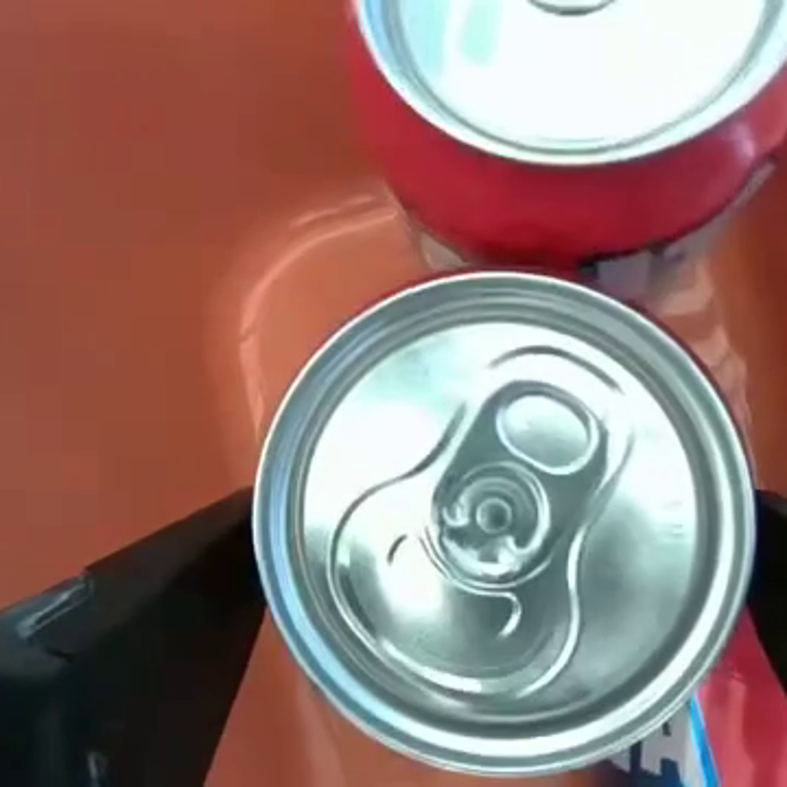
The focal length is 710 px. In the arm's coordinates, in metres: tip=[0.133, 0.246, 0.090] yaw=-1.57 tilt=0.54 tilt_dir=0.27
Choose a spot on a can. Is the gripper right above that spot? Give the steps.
Can: at (506, 514)
Spot straight below the gripper: (482, 524)
Gap right in the picture ≈ 0.005 m
Gap up in the picture ≈ 0.001 m
Picture right, in the arm's axes = (cos(yaw), sin(yaw)) = (cos(-1.57), sin(-1.57)) = (0.001, -1.000)
Picture up, in the arm's axes = (-sin(yaw), cos(yaw)) = (1.000, 0.001)
Move = gap right × picture right + gap up × picture up = 0.005 × (0.001, -1.000) + 0.001 × (1.000, 0.001) = (0.001, -0.005) m
Goal = tip + move = (0.133, 0.246) + (0.001, -0.005) = (0.134, 0.241) m
Length of the move = √(0.001² + (-0.005)²) = 0.005 m
Lined up (within 0.02 m)? 0.005 < 0.02, so yes
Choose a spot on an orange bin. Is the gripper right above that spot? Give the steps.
Orange bin: at (5, 197)
Spot straight below the gripper: (482, 524)
Gap right in the picture ≈ -0.092 m
Gap up in the picture ≈ 0.063 m
Picture right, in the arm's axes = (cos(yaw), sin(yaw)) = (cos(-1.57), sin(-1.57)) = (0.001, -1.000)
Picture up, in the arm's axes = (-sin(yaw), cos(yaw)) = (1.000, 0.001)
Move = gap right × picture right + gap up × picture up = -0.092 × (0.001, -1.000) + 0.063 × (1.000, 0.001) = (0.063, 0.092) m
Goal = tip + move = (0.133, 0.246) + (0.063, 0.092) = (0.196, 0.338) m
Length of the move = √(0.063² + 0.092²) = 0.112 m
Lined up (within 0.02 m)? 0.112 ≥ 0.02, so no
